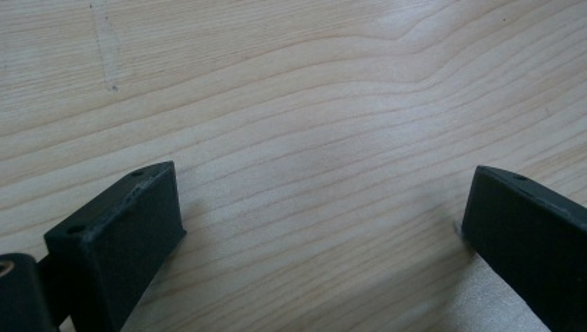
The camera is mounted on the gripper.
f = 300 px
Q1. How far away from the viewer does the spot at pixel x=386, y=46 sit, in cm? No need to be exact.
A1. 13 cm.

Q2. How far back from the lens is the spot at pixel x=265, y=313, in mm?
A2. 88 mm.

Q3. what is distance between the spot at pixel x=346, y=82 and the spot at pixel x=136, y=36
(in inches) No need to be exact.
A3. 4 in.

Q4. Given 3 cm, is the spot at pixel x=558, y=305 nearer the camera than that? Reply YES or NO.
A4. NO.

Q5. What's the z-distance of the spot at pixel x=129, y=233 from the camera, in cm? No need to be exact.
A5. 6 cm.

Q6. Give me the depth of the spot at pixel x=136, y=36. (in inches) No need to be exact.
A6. 5 in.

